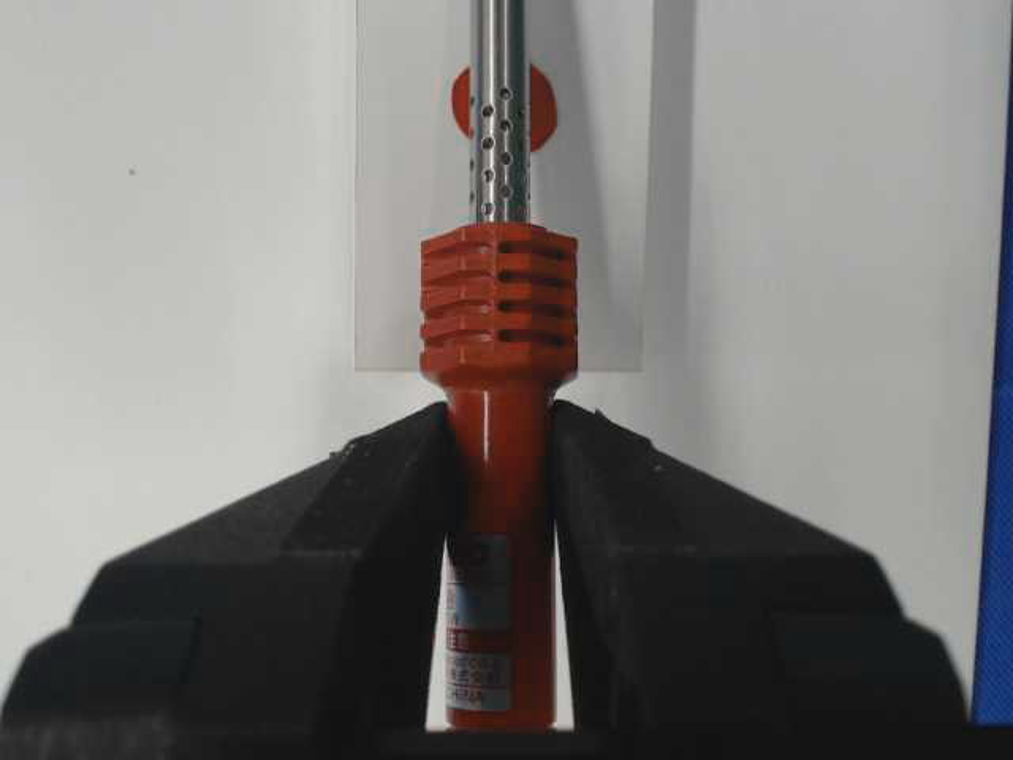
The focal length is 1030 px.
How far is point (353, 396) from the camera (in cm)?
20.8
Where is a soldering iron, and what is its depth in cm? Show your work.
Pixel: (499, 341)
Endpoints: (421, 365), (578, 365)
Span in pixels = 578 − 421 = 157 px
Real span ≈ 2.4 cm
Depth = focal length × real span ÷ span in pixels = 1030 × 2.4 ÷ 157 = 15.7 cm
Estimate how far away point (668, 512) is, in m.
0.096
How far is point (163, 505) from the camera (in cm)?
20.5
